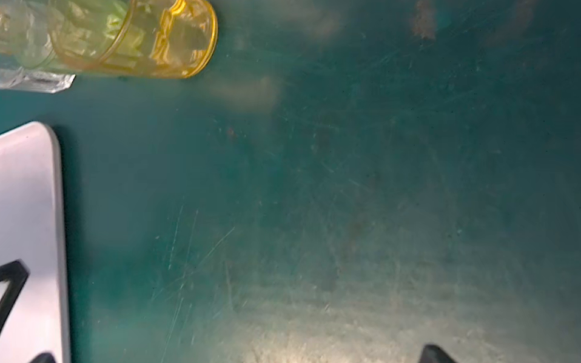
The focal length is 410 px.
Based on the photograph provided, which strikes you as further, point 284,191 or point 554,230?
point 284,191

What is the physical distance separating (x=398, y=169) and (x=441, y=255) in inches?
1.79

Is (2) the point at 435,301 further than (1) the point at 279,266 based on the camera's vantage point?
No

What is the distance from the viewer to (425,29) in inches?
8.93

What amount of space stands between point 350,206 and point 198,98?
133mm

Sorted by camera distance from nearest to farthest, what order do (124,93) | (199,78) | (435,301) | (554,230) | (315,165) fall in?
(554,230) → (435,301) → (315,165) → (199,78) → (124,93)

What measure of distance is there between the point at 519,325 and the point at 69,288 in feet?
1.11

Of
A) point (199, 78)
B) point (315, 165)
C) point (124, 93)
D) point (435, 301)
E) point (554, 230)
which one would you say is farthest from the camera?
point (124, 93)

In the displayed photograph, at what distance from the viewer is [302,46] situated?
0.26 meters

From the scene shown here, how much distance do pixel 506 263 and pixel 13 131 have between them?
0.44m

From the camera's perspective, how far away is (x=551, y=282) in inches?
8.17

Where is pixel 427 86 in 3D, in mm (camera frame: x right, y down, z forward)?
(71, -48, 227)

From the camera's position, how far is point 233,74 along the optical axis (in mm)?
280

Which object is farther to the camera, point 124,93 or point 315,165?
point 124,93

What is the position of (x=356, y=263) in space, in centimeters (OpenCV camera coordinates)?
(3.5, 4.2, 24.4)

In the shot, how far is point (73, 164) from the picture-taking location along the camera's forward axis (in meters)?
0.36

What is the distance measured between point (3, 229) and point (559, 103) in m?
0.48

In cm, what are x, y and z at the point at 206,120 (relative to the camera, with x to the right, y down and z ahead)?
(-6.2, -4.3, 29.0)

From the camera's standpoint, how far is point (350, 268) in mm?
245

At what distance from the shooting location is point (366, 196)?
241 millimetres

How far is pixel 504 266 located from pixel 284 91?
0.15 m

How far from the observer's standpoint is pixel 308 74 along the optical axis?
256mm

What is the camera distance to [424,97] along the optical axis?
0.23 metres
